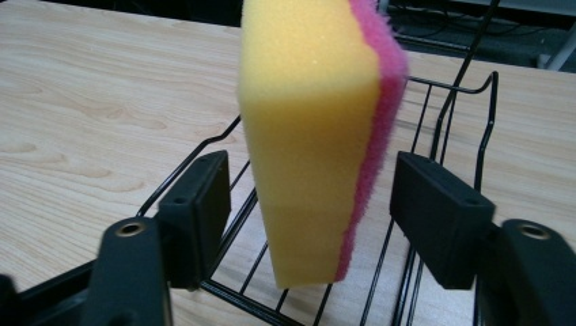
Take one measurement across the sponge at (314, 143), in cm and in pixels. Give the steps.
True size ≈ 2.9 cm
Edge pixels: (247, 143), (387, 143)
Size in the image = 387 - 247 = 140 px
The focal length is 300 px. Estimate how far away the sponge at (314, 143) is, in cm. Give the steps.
Depth = focal length · true size / size in the image = 300 · 2.9 / 140 = 6.2 cm
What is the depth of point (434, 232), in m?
0.079
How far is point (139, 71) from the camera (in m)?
0.317
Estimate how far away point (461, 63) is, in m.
0.290
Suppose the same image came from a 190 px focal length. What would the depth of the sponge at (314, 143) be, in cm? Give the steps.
Depth = focal length · true size / size in the image = 190 · 2.9 / 140 = 3.9 cm
